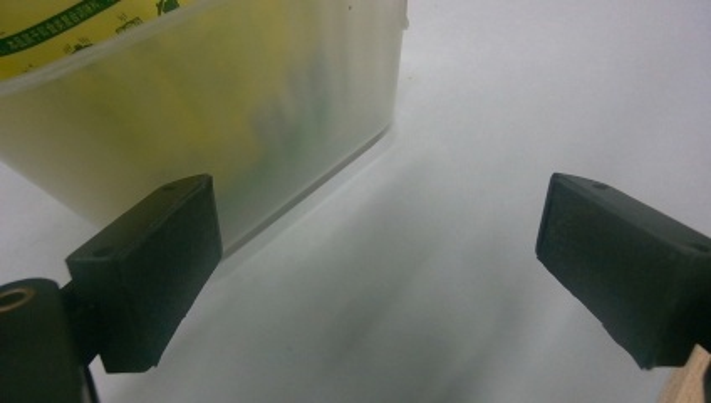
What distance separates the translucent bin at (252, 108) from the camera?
Around 11.1 cm
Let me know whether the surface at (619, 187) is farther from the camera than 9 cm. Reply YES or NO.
YES
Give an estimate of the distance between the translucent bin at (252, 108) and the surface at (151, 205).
Around 4.5 cm
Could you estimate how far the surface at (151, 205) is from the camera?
Around 8.1 cm
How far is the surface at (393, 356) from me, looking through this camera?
Around 11.7 cm
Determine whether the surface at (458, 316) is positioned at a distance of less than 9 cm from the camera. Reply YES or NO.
NO
